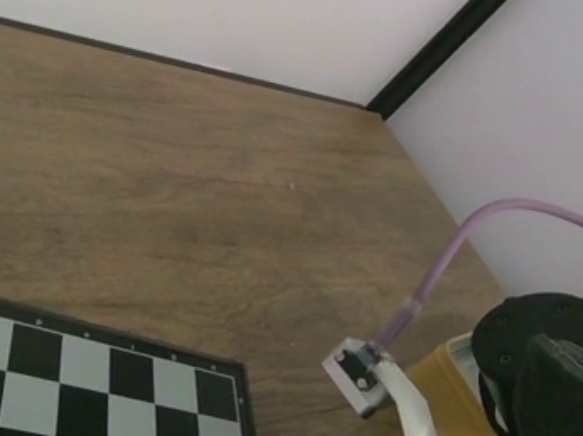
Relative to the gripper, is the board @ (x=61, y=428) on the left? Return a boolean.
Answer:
True
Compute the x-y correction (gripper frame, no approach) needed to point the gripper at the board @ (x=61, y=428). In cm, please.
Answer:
8 centimeters to the left, 22 centimeters down.
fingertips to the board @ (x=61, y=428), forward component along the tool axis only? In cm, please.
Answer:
19 centimeters.
